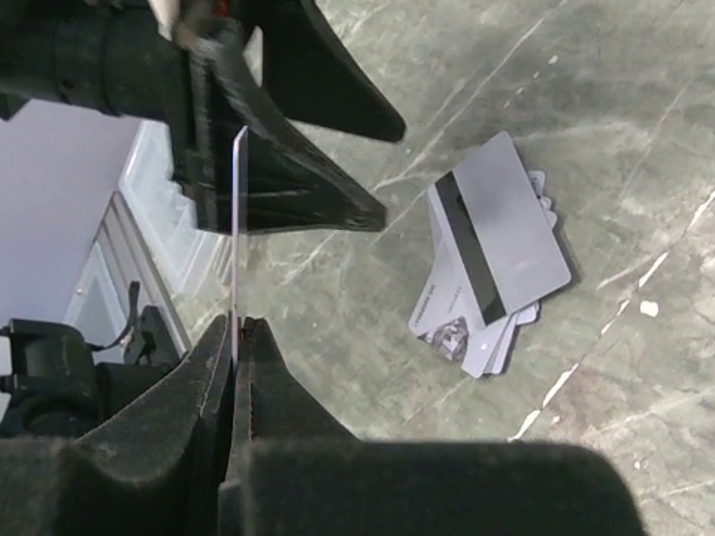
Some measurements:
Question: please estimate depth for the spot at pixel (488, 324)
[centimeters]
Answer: 32.1 centimeters

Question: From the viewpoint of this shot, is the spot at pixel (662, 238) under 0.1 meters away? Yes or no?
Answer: no

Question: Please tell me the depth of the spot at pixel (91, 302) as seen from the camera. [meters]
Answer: 0.724 meters

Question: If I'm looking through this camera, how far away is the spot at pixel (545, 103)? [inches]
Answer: 12.7 inches

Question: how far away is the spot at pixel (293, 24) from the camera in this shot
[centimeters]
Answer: 30.6 centimeters

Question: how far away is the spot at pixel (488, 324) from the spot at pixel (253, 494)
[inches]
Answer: 11.7 inches

